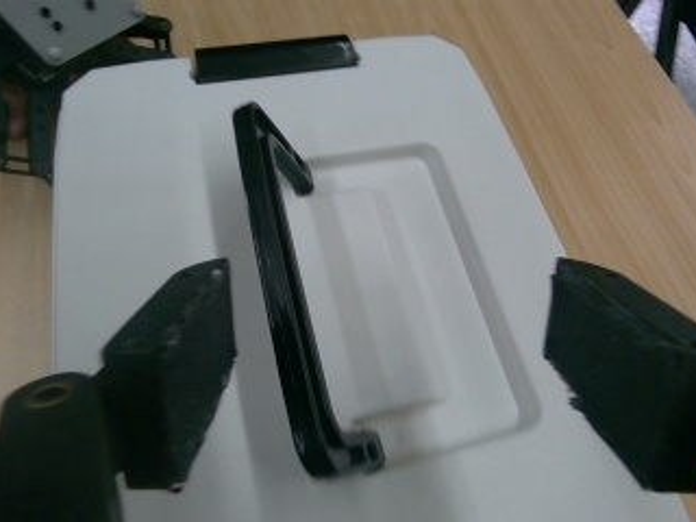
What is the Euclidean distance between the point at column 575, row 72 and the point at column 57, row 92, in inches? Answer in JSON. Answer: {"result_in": 16.0}
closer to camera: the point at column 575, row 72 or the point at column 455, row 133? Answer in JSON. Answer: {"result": "point at column 455, row 133"}
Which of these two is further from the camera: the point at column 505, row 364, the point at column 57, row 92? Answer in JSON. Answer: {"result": "point at column 57, row 92"}
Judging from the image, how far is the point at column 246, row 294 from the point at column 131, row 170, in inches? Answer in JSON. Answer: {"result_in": 2.6}
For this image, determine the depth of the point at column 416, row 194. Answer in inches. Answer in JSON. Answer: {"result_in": 7.4}
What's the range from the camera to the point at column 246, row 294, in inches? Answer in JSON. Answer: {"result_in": 6.3}
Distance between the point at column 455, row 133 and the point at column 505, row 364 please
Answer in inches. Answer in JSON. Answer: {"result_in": 3.8}
